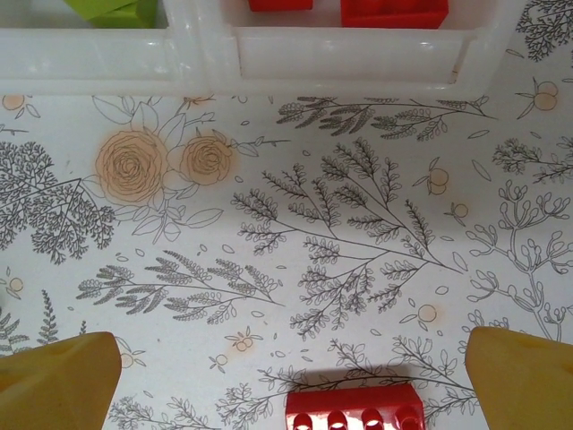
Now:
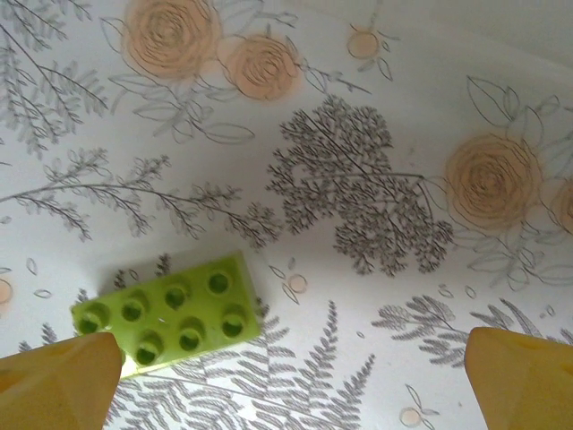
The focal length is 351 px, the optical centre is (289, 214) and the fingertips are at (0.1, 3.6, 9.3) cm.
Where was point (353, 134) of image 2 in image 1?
[24, 165]
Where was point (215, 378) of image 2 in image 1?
out of view
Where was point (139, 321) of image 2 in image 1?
out of view
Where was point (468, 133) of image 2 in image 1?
[104, 136]
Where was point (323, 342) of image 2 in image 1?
[46, 322]
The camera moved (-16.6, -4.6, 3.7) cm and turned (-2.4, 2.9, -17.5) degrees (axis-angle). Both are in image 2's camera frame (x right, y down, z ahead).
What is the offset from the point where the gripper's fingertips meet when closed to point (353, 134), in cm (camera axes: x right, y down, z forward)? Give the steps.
Same point in image 1: (24, 165)
Lens distortion: small
Corrected for the turn = (24, 165) rotated by (2.4, -2.9, 17.5) degrees = (23, 63)
Shift in x = 23 - 353 = -330 px
Pixels from centre = 23 - 289 = -266 px
Depth = (focal length * move right - pixels from centre * move ahead) / shift = (351 * (-16.6) - (-266) * 3.7) / (-330) = (-5826.6 - (-984.2)) / (-330) = -4842.4 / (-330) = 14.7 cm
Right of the camera = (x - centre x) * depth / focal length = (353 - 289) * 14.7 / 351 = 2.7 cm
Down from the camera = (y - centre y) * depth / focal length = (134 - 214) * 14.7 / 351 = -3.4 cm
From the fingertips = (right, down, depth) - fingertips = (2.7, -3.4, 14.7) - (0.1, 3.6, 9.3) = (2.6, -7.0, 5.4) cm
If I closed now, would that point be between the fingertips? no
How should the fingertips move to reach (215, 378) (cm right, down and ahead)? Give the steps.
Same point in image 1: out of view, so can't triangulate
Depth ~ 14.5 cm
Right of the camera = (x - centre x) * depth / focal length = (215 - 289) * 14.5 / 351 = -3.1 cm
Down from the camera = (y - centre y) * depth / focal length = (378 - 214) * 14.5 / 351 = 6.8 cm
From the fingertips = (right, down, depth) - fingertips = (-3.1, 6.8, 14.5) - (0.1, 3.6, 9.3) = (-3.2, 3.2, 5.2) cm
If I closed now, would that point be between the fingertips? no
